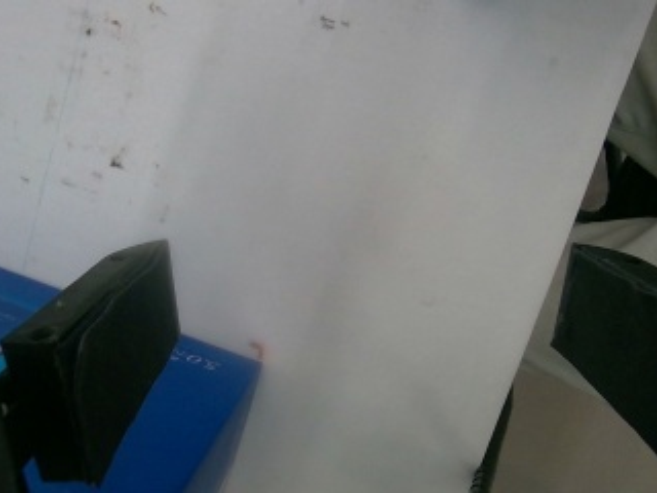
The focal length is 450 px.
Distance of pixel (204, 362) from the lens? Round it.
24 cm.
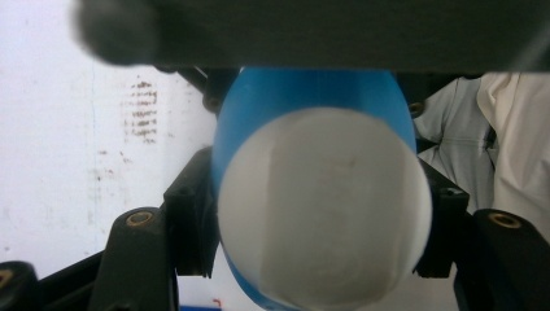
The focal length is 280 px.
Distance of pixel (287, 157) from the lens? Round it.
6 cm.
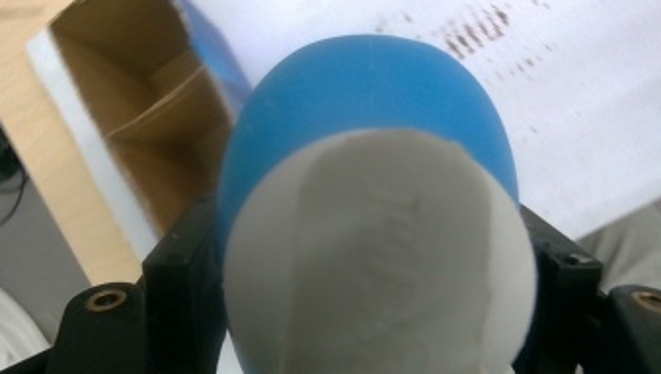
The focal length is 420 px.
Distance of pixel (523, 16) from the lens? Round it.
45 cm.
